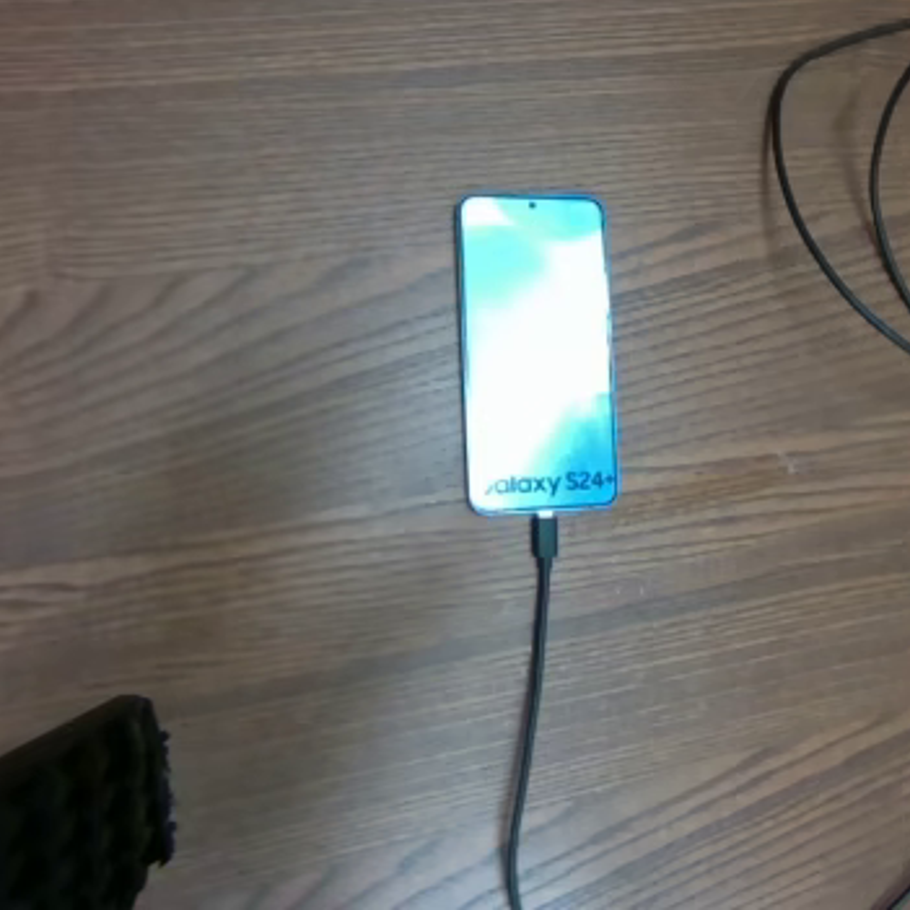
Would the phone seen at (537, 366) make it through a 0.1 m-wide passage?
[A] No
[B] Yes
B

